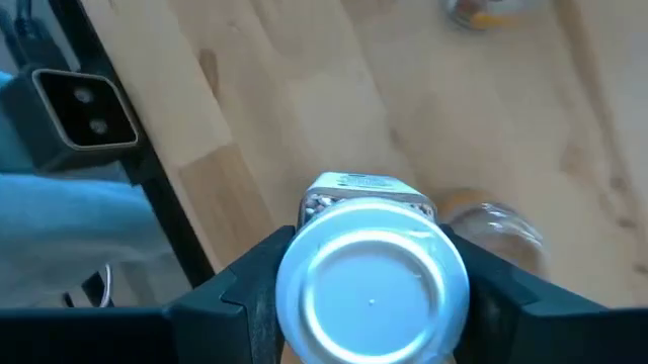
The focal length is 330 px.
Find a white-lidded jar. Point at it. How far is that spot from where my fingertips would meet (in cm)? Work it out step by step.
Where the fingertips would meet: pixel (362, 239), depth ≈ 10.9 cm
White-lidded jar: pixel (371, 293), depth ≈ 7.2 cm
Forward = object depth - fingertip depth = 7.2 - 10.9 = -3.7 cm
Right of the fingertips ≈ -0.2 cm
Down from the fingertips ≈ 0.6 cm
Total distance = √(forward² + right² + down²) = √((-3.7)² + (-0.2)² + 0.6²) = 3.8 cm
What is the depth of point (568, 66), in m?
0.16
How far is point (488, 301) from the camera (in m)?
0.07
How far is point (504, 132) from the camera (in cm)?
17.1
